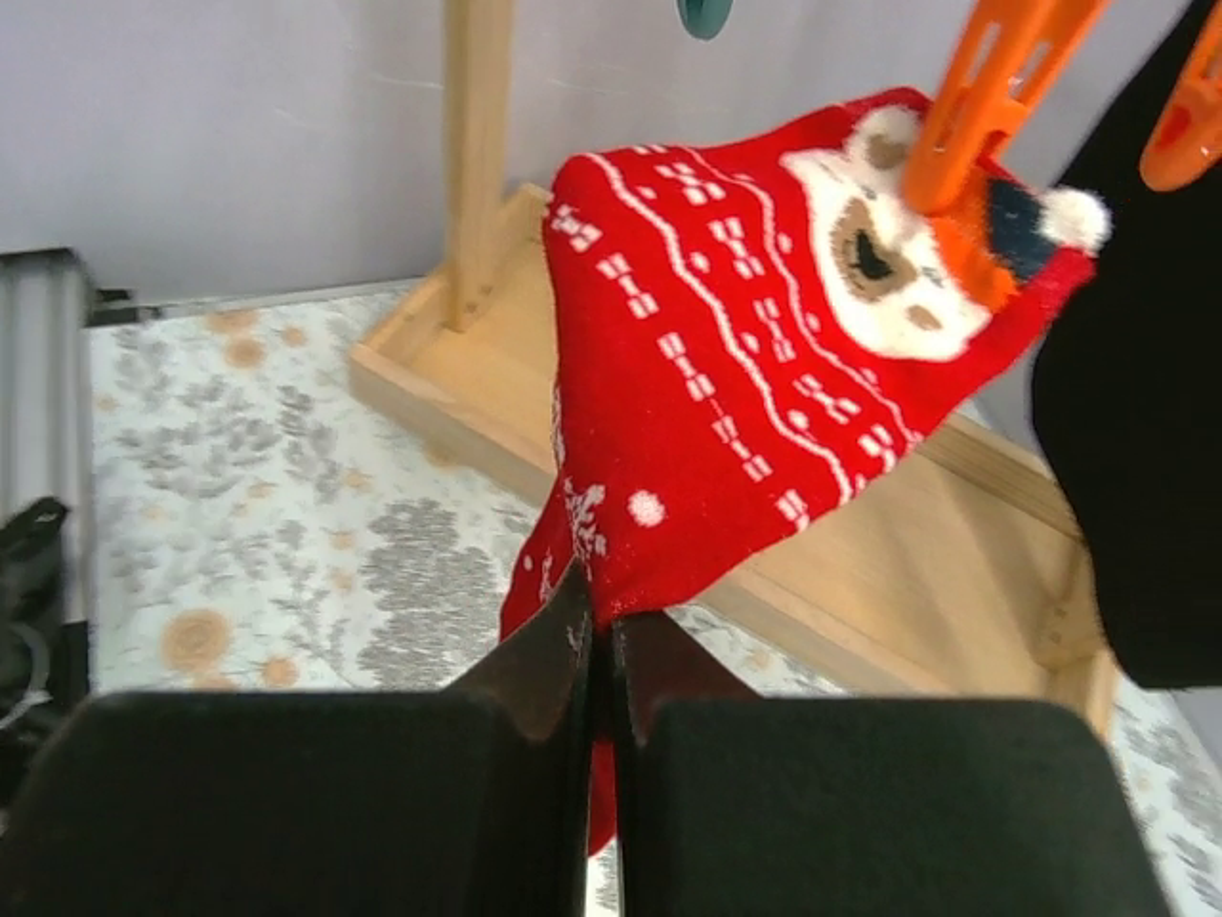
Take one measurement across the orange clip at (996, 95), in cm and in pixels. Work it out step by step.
Actual size ≈ 2.0 cm
Edges: (951, 64), (1027, 116)
Apparent size = √((1027 - 951)² + (116 - 64)²) = 92 px
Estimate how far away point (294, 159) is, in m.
0.558
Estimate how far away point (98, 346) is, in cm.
54.6
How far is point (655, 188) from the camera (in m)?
0.140
